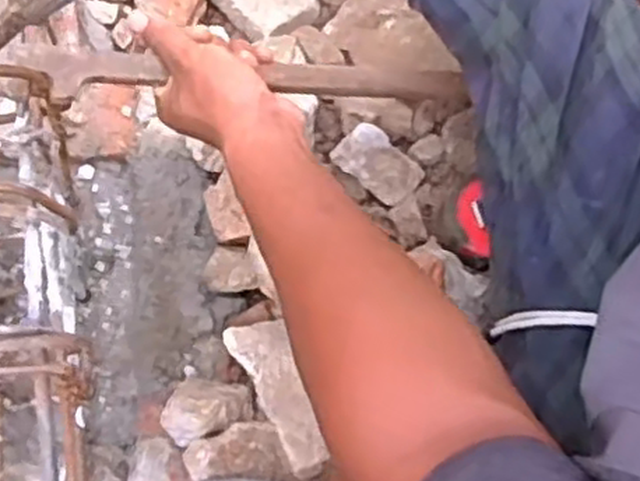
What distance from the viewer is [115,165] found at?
756 millimetres

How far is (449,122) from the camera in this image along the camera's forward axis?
74.9 centimetres

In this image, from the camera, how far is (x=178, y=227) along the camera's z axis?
733 millimetres

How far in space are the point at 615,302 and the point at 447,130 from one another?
35.0 centimetres

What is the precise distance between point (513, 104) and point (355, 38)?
0.902 ft

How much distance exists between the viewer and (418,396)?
0.385m

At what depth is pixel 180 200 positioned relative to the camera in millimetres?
741

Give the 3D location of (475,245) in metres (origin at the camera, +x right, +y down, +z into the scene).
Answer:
(0.117, 0.002, 0.692)

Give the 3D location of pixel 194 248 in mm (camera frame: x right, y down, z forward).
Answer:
(-112, 6, 732)

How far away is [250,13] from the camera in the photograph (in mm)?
784

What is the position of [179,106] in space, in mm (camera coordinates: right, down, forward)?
(-95, -90, 547)

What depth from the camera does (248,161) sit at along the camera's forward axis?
1.644 feet

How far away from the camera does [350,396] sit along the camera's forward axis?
15.68 inches

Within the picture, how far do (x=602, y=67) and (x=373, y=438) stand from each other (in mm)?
275

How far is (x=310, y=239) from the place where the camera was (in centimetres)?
45.1

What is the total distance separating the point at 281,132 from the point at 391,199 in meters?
0.237

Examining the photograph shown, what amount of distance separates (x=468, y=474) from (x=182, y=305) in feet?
1.341
